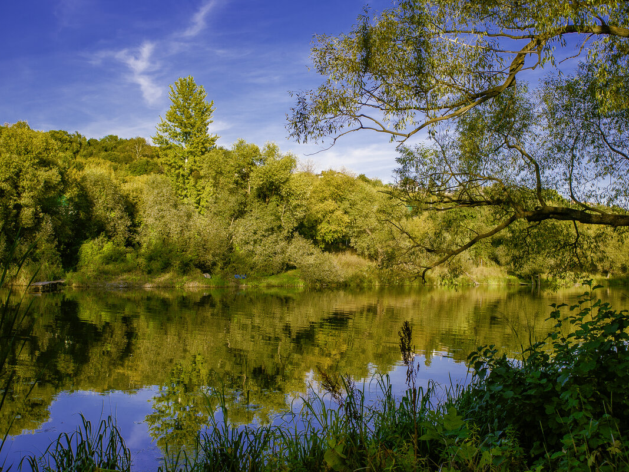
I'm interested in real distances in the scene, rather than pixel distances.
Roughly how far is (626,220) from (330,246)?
119ft

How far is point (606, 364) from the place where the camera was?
3026 mm

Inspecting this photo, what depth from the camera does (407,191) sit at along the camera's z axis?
32.4ft

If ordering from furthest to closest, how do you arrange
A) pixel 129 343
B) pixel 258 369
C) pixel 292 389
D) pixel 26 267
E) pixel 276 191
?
pixel 276 191 > pixel 26 267 > pixel 129 343 > pixel 258 369 > pixel 292 389

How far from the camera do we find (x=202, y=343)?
13.2 meters

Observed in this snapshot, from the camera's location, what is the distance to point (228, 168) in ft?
117

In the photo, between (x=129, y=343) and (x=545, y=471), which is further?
(x=129, y=343)

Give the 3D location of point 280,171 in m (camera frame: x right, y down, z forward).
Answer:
(-2.49, -4.65, 34.70)

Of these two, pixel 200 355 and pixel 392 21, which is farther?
pixel 200 355

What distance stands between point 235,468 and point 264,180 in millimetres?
31577

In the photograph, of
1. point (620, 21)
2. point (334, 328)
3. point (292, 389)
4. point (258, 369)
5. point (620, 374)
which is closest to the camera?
point (620, 374)

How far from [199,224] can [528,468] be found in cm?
2904

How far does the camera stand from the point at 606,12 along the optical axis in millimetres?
6663

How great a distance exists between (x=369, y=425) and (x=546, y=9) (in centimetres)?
596

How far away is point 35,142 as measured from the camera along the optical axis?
2590cm

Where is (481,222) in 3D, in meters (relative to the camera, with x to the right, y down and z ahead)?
(5.01, -0.41, 14.33)

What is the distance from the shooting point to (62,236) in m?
27.7

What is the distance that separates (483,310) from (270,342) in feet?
38.9

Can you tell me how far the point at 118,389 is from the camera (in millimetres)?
8987

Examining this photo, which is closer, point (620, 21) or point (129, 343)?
point (620, 21)

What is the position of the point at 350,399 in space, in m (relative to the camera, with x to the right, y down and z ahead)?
(0.29, 1.31, 3.85)

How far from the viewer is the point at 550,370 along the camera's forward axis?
4349 millimetres

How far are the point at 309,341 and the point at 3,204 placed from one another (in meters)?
19.6
